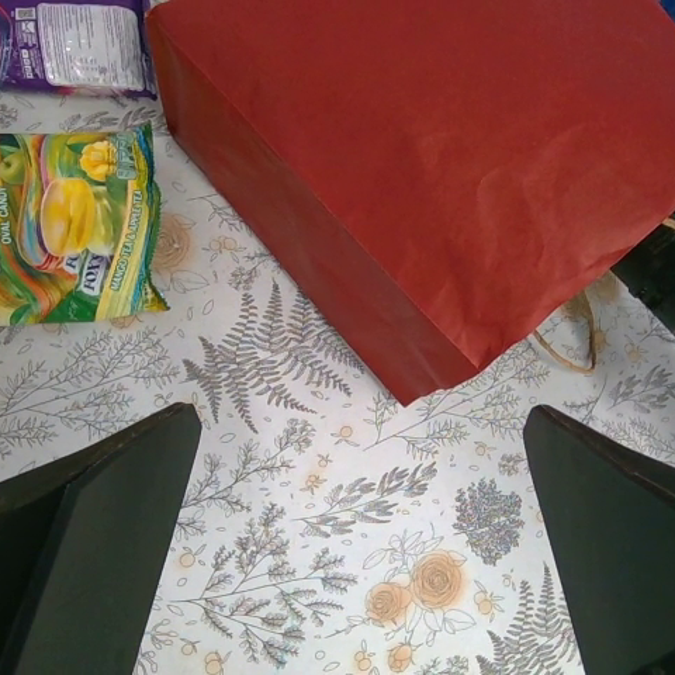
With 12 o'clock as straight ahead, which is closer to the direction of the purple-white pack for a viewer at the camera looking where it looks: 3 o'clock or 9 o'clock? 9 o'clock
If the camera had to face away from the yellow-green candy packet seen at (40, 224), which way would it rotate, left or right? right
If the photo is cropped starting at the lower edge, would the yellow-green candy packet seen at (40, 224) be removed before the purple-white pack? yes
